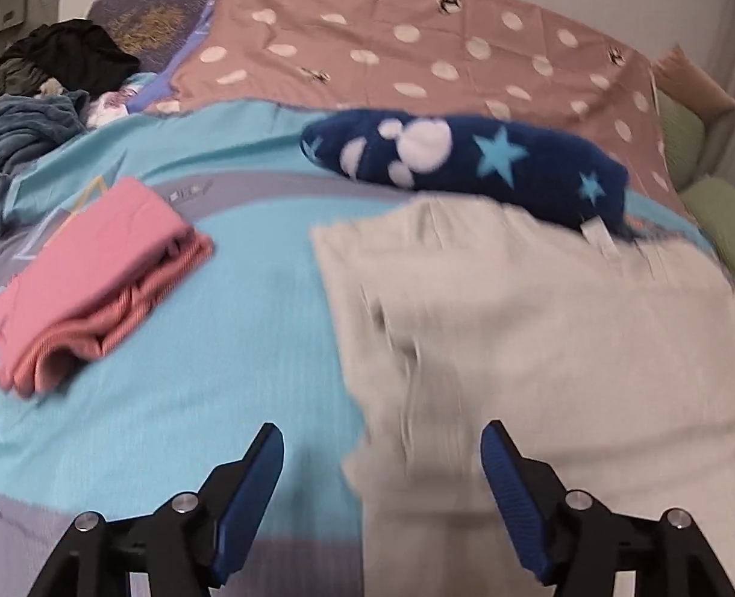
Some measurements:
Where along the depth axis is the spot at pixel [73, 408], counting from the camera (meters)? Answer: 0.162 m
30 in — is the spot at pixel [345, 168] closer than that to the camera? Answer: yes
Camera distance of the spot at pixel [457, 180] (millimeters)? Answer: 349 mm
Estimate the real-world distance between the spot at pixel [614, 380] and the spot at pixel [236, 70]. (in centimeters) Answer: 89.2 cm
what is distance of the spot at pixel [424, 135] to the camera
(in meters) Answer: 0.359 m
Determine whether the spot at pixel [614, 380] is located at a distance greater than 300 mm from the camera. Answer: no
